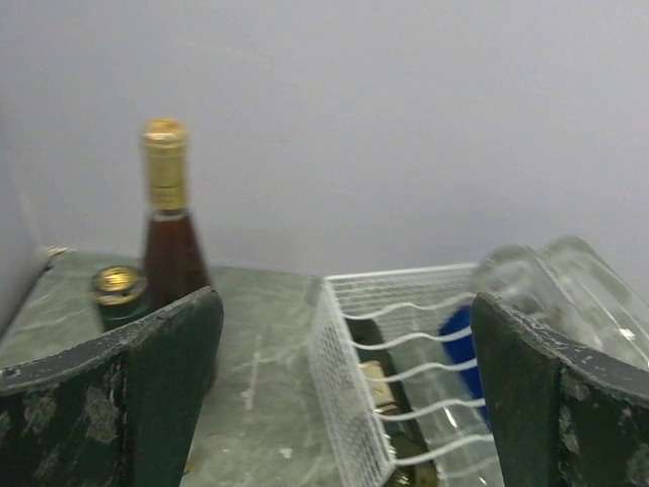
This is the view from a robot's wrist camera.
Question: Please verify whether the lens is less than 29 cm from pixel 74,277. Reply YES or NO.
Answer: NO

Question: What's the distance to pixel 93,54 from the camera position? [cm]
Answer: 48.0 cm

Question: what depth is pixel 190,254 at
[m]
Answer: 0.374 m

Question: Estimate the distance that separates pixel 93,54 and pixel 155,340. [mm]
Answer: 481 mm

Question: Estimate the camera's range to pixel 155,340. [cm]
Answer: 10.4 cm

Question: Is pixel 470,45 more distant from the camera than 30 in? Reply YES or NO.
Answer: NO

